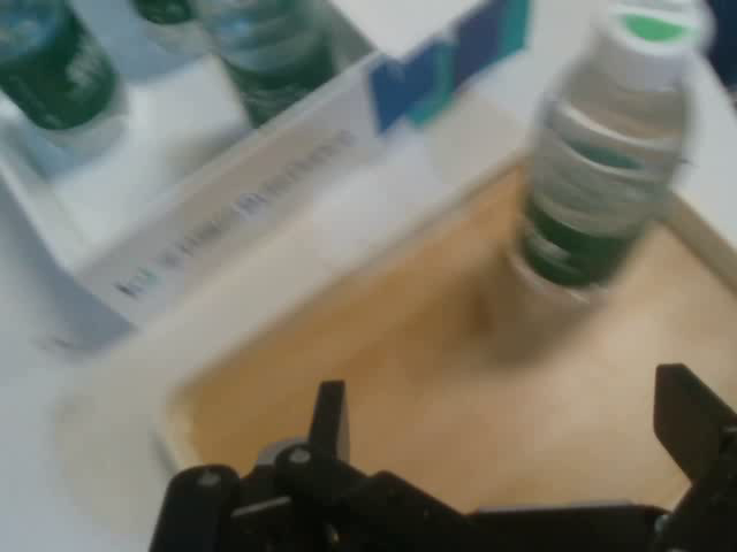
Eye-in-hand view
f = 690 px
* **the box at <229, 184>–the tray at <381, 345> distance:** 0.11 meters
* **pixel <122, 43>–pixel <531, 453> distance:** 0.35 meters
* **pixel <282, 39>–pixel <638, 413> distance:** 0.24 meters
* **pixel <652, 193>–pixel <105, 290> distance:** 0.24 meters
